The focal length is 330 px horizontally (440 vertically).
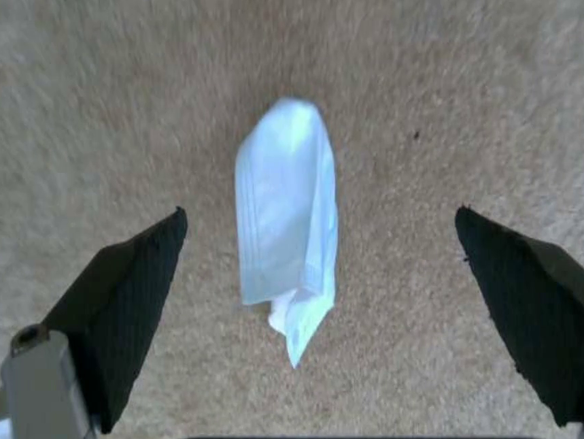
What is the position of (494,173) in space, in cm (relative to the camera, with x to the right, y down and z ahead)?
(12.9, -2.2, 20.7)

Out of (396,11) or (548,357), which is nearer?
(548,357)

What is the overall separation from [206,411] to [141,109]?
0.157 meters

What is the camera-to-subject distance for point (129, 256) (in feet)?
0.294

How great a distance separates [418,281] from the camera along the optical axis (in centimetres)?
22.0

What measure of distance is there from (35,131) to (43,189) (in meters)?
0.024

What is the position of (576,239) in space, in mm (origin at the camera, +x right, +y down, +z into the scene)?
(198, 10, 224)

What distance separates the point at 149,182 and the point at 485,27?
0.671ft

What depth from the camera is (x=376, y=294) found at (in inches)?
8.65

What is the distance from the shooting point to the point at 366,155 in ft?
0.647

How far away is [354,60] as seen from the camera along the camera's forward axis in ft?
0.608

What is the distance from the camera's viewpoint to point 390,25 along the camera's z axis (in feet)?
0.601

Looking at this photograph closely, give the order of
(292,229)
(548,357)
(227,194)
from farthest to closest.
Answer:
(227,194) > (292,229) > (548,357)

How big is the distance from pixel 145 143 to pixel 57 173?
0.051 m

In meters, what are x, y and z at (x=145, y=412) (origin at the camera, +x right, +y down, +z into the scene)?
(-0.101, 0.100, 0.228)

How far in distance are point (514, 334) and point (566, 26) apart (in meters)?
0.179

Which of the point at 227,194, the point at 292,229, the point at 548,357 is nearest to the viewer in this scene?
the point at 548,357

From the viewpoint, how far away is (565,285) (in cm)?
7.8

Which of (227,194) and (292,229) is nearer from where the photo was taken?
(292,229)

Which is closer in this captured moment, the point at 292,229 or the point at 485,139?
the point at 292,229

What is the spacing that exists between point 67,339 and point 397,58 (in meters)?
0.182

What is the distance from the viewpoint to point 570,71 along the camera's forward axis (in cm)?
19.8

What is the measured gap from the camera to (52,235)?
7.63 inches
